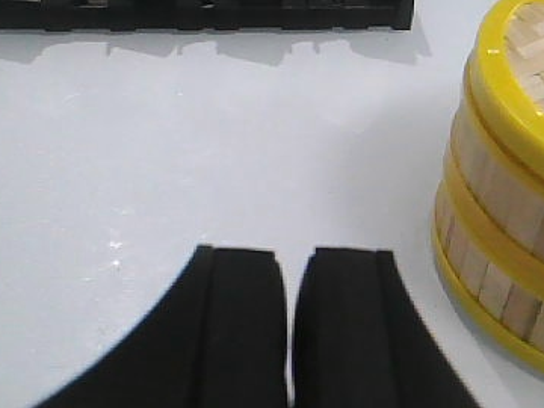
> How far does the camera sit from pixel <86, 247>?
484 mm.
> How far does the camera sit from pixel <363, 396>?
84 mm.
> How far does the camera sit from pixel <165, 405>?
78 mm.
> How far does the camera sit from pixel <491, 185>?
389 mm.
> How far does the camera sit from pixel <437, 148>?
560 mm.
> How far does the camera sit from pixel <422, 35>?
672 mm.
